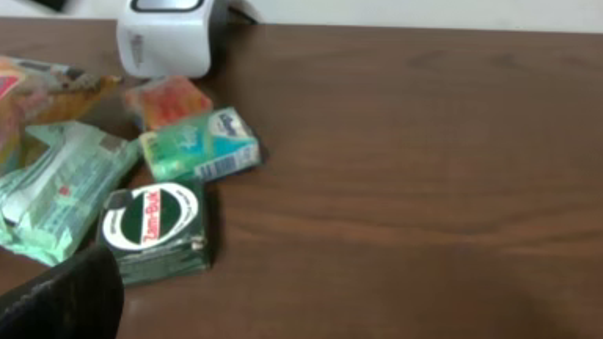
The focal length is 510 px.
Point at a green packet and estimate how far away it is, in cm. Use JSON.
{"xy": [36, 207], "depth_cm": 30.1}
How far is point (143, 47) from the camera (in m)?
0.480
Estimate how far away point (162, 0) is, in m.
0.504
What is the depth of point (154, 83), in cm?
42.4
